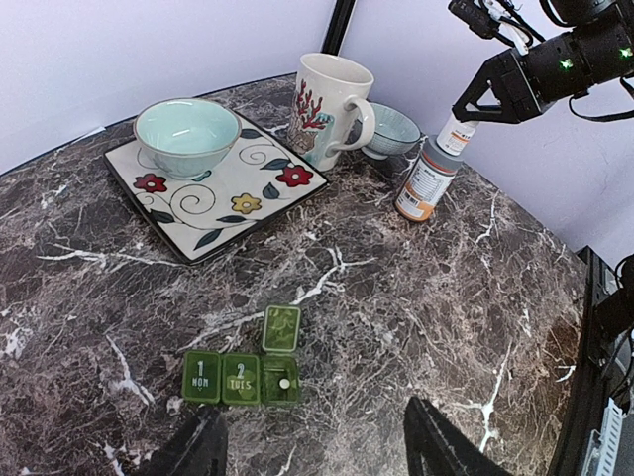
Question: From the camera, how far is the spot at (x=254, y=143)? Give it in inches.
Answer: 17.4 in.

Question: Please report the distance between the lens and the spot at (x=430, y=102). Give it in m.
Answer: 0.654 m.

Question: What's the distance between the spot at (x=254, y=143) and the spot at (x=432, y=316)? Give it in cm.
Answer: 31.2 cm.

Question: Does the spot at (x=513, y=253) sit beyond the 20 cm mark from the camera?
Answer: Yep.

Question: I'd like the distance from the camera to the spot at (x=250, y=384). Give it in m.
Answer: 0.232 m.

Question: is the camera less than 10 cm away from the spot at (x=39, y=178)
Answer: Nope.

